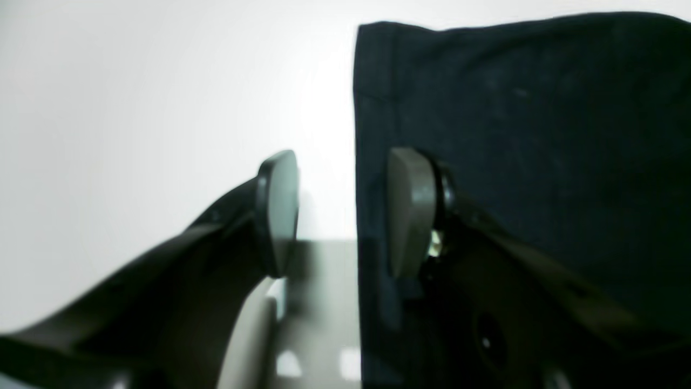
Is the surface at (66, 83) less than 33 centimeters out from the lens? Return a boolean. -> True
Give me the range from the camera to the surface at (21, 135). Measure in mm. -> Around 181 millimeters.
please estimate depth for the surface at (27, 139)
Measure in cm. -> Around 18.0 centimeters.
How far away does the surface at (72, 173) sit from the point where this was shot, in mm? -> Around 172 millimeters.
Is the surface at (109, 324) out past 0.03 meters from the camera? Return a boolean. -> True
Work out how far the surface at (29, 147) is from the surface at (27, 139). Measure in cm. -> Around 0.7 centimeters.
